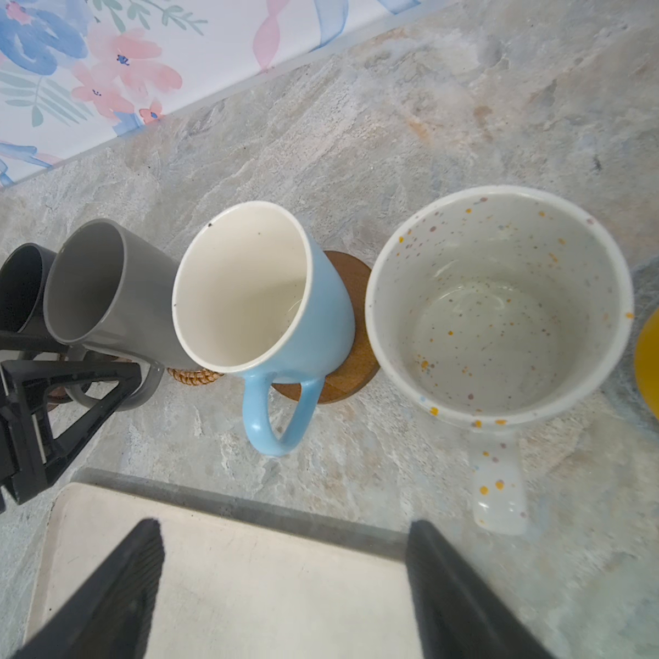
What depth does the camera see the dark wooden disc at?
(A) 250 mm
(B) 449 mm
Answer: A
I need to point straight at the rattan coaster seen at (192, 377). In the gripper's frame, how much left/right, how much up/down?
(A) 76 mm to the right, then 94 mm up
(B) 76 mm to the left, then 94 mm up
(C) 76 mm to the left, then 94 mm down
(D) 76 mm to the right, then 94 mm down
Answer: C
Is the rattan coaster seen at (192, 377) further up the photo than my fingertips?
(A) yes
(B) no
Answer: A
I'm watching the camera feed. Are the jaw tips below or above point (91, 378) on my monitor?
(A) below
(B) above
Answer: A
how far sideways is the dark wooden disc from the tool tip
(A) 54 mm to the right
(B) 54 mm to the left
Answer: A
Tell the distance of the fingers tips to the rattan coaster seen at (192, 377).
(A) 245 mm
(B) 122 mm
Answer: A
